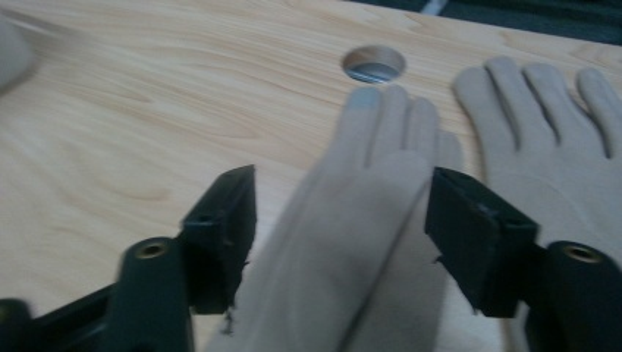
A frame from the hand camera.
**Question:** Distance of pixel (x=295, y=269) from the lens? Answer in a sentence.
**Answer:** Pixel (x=295, y=269) appears at a camera distance of 0.148 m.

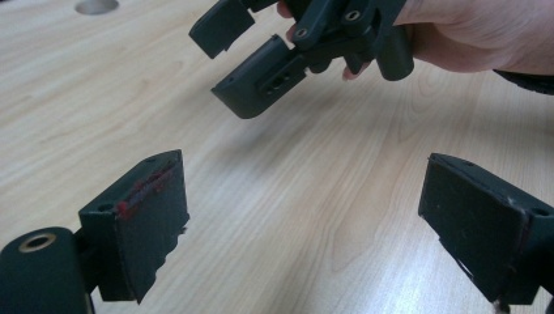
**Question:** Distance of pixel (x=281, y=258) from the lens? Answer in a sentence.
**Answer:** Pixel (x=281, y=258) appears at a camera distance of 0.170 m.

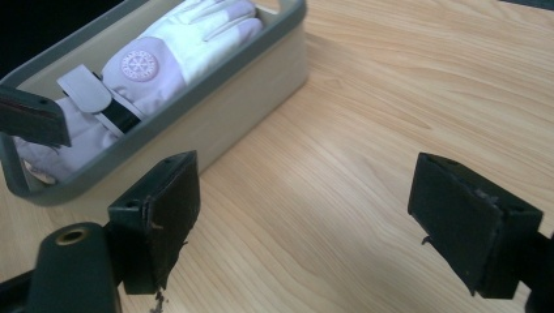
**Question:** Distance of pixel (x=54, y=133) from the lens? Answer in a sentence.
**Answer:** Pixel (x=54, y=133) appears at a camera distance of 0.134 m.

